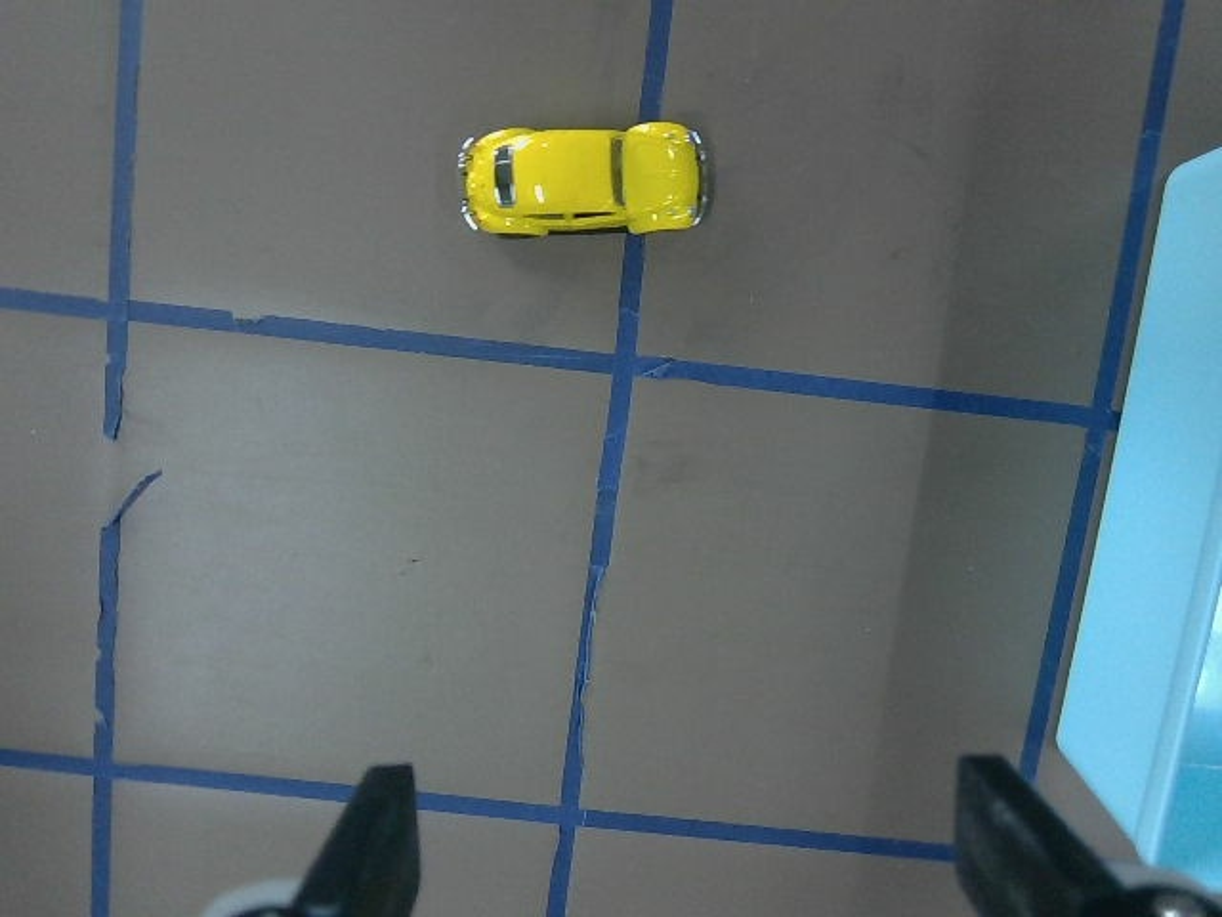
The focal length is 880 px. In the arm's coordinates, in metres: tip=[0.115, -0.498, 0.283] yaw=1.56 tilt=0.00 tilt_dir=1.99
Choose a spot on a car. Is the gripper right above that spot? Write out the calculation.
Car: pixel (638, 180)
Going straight down, the gripper lands at: (639, 522)
Gap right in the picture ≈ 0.001 m
Gap up in the picture ≈ 0.159 m
Picture right, in the arm's axes = (cos(yaw), sin(yaw)) = (cos(1.56), sin(1.56)) = (0.011, 1.000)
Picture up, in the arm's axes = (-sin(yaw), cos(yaw)) = (-1.000, 0.011)
Move = gap right × picture right + gap up × picture up = 0.001 × (0.011, 1.000) + 0.159 × (-1.000, 0.011) = (-0.159, 0.003) m
Goal = tip + move = (0.115, -0.498) + (-0.159, 0.003) = (-0.044, -0.495) m
Length of the move = √((-0.159)² + 0.003²) = 0.159 m
Lined up (within 0.02 m)? 0.159 ≥ 0.02, so no
